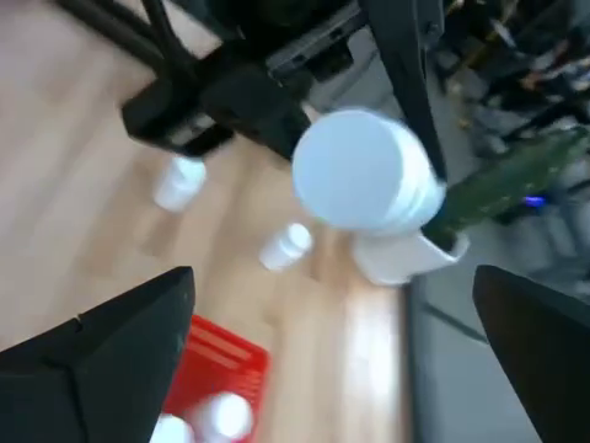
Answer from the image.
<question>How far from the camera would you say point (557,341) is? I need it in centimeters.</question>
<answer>8 centimeters</answer>
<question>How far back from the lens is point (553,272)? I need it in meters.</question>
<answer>2.87 meters</answer>
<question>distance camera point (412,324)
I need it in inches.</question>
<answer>26 inches</answer>
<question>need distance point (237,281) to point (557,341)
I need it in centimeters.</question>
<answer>45 centimeters</answer>
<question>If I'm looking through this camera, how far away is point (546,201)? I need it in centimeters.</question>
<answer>309 centimeters</answer>
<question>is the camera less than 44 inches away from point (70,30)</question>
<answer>yes</answer>
